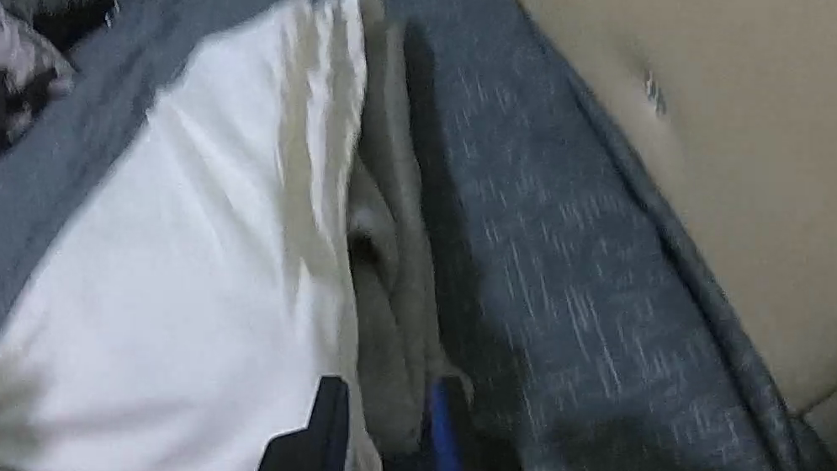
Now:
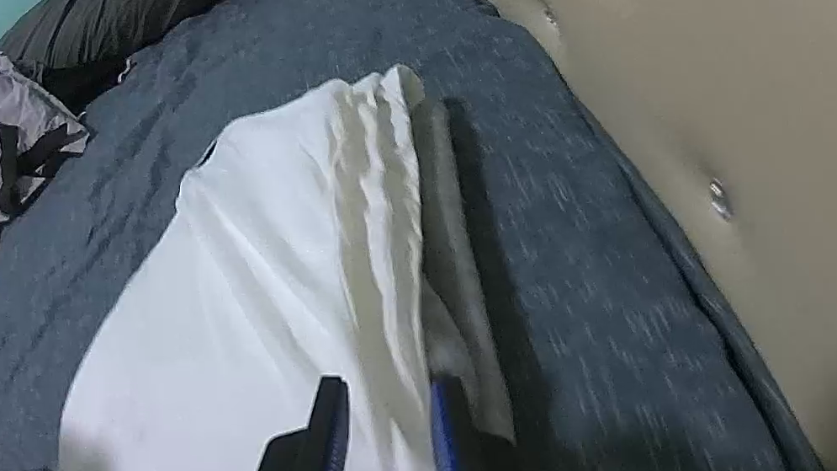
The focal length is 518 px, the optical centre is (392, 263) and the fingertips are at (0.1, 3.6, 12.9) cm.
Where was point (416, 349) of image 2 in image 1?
[338, 208]
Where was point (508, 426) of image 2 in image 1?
[434, 301]
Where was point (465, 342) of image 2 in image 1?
[391, 213]
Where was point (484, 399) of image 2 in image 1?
[404, 269]
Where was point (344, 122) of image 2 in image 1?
[299, 29]
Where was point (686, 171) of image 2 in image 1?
[623, 73]
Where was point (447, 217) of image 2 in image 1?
[390, 113]
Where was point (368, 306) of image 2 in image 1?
[299, 175]
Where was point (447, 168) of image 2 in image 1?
[396, 73]
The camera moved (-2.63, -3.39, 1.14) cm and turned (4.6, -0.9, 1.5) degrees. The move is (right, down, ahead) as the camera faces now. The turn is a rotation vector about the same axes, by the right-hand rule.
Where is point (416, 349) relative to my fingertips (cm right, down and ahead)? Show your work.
Same point in image 1: (338, 208)
Lens distortion: small
Without the rotation = (338, 208) rotated by (-4.6, 0.9, -1.5) degrees = (346, 251)
Parallax in y = 251 − 349 = -98 px
Pixels from centre = 251 − 263 = -12 px
Depth = (focal length × move down − pixels from centre × move ahead) ÷ parallax = (518 × (-3.39) − (-12) × 1.14) ÷ (-98) = (-1756.02 − (-13.68)) ÷ (-98) = -1742.34 ÷ (-98) = 17.8 cm
Right of the camera = (x − centre x) × depth ÷ focal length = (416 − 392) × 17.8 ÷ 518 = 0.8 cm
Down from the camera = (y − centre y) × depth ÷ focal length = (349 − 263) × 17.8 ÷ 518 = 3.0 cm
From the fingertips = (right, down, depth) − fingertips = (0.8, 3.0, 17.8) − (0.1, 3.6, 12.9) = (0.7, -0.6, 4.9) cm
Between the fingers? no
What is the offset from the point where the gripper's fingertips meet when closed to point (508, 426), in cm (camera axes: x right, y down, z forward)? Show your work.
Same point in image 1: (434, 301)
Lens distortion: too large to triangulate
Estimated depth ≈ 19.6 cm
Right of the camera ≈ 4.6 cm
Down from the camera ≈ 6.5 cm
From the fingertips = (right, down, depth) − fingertips = (4.6, 6.5, 19.6) − (0.1, 3.6, 12.9) = (4.5, 2.9, 6.7) cm
Between the fingers? no
